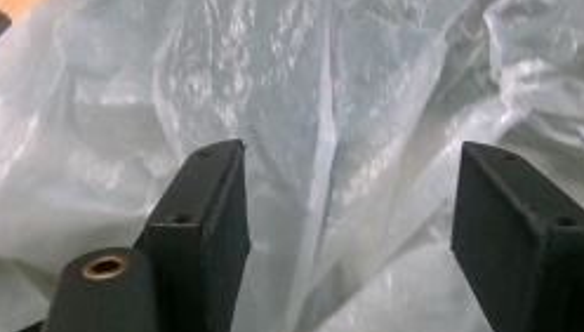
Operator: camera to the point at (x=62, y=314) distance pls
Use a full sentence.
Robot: From the viewpoint of this photo, the point at (x=62, y=314) is 0.063 m away.
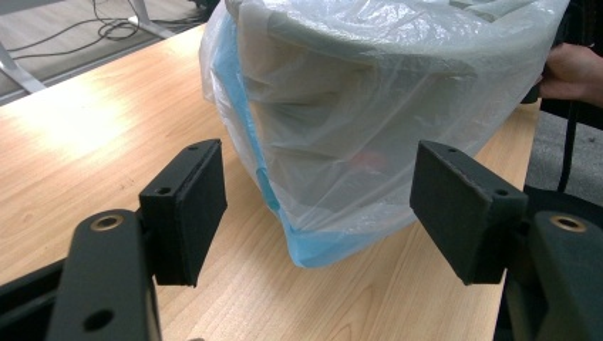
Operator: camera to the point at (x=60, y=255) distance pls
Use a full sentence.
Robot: From the viewpoint of this photo, the point at (x=60, y=255) is 0.270 m away.
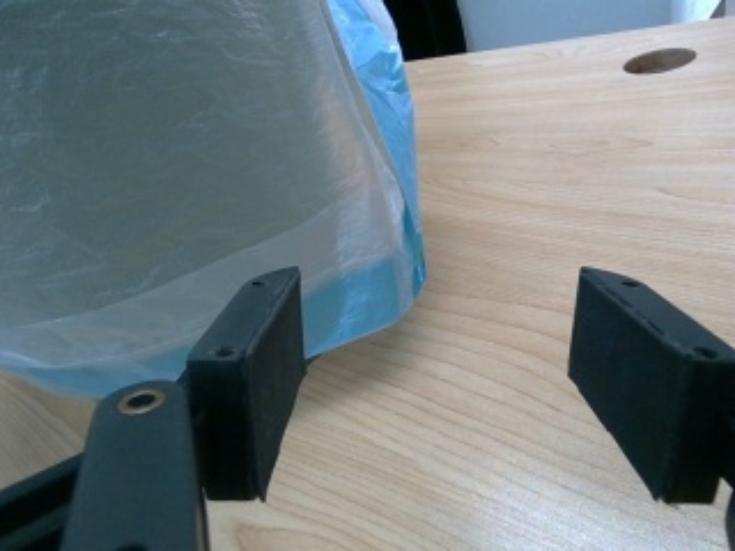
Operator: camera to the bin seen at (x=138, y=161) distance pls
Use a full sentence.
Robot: From the viewpoint of this photo, the bin seen at (x=138, y=161) is 0.155 m away.
